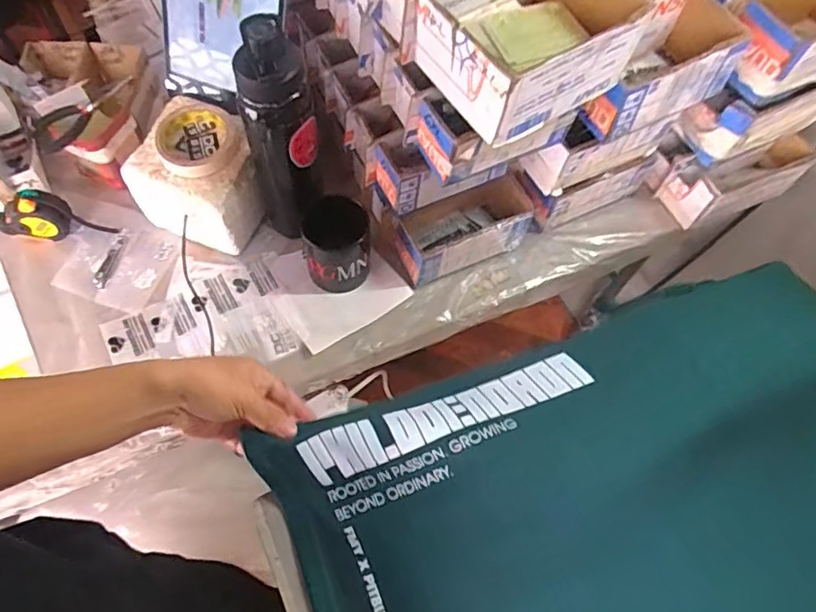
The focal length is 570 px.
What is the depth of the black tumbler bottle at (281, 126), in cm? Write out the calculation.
Edges: (250, 15), (299, 237)
Real size ~ 26.1 cm
Size in pixels = sqrt((299 - 250)**2 + (237 - 15)**2) = 227 px
Distance = focal length * real size / size in pixels = 570 * 26.1 / 227 = 65.5 cm
